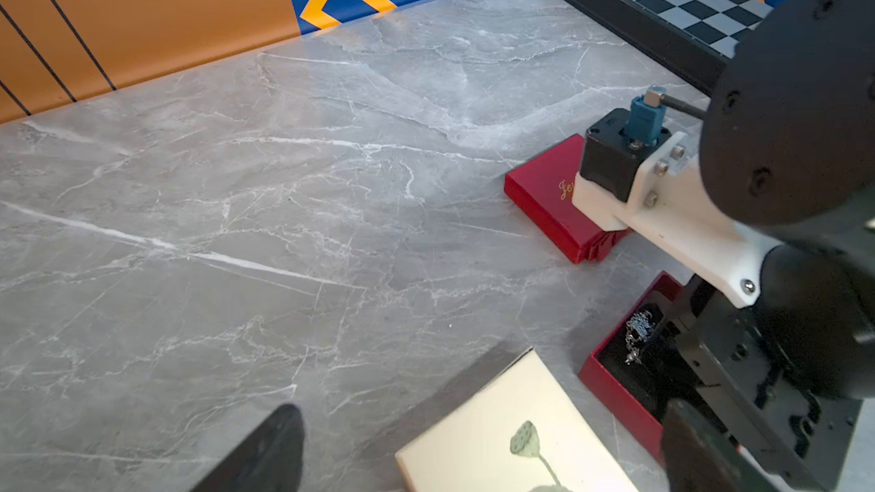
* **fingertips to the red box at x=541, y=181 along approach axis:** 24 cm
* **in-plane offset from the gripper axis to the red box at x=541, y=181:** Right by 5 cm, down by 6 cm
